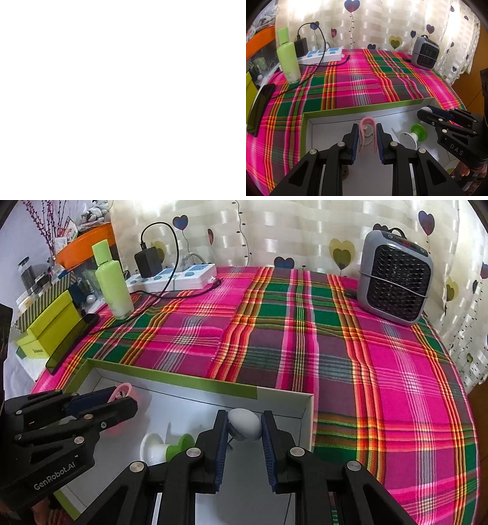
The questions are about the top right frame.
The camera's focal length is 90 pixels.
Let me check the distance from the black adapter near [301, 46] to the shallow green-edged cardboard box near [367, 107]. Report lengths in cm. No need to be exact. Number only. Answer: 30
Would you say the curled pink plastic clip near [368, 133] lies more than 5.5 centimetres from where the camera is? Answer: yes
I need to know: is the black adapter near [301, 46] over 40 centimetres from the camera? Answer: no
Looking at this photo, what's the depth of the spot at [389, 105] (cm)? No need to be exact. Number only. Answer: 14
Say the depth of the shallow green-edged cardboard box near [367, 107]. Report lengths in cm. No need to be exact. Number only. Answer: 13
